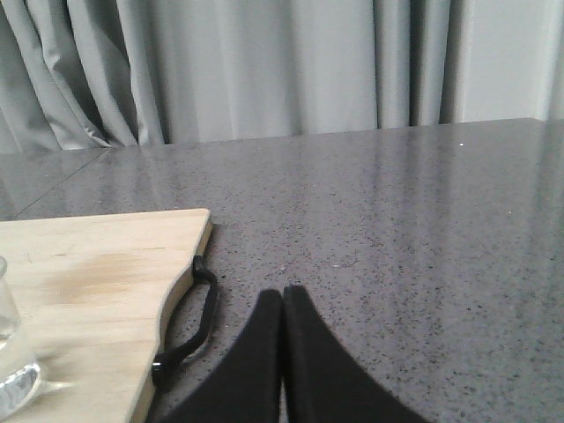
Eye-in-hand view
- how far in front of the tool tip is the black handle located at [208, 307], along the approach
(1) 2.3 inches
(2) 5.1 inches
(3) 1.5 inches
(4) 3.4 inches
- (2)
- What's the lateral misalignment of the black handle located at [208, 307] relative to the jaws?
(1) right by 1.8 inches
(2) left by 1.8 inches
- (2)
